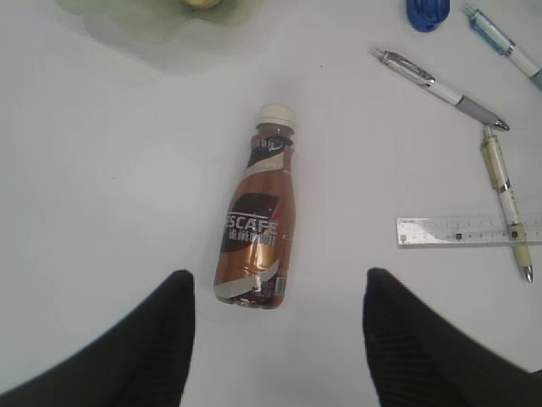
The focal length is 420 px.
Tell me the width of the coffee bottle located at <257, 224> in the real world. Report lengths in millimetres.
52 millimetres
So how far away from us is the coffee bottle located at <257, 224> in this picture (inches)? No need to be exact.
12 inches
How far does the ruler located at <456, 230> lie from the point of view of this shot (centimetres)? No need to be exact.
38 centimetres
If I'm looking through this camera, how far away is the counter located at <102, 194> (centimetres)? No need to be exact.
37 centimetres
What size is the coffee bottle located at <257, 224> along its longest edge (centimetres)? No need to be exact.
16 centimetres
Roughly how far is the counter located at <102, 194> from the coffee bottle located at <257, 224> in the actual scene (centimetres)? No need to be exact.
15 centimetres
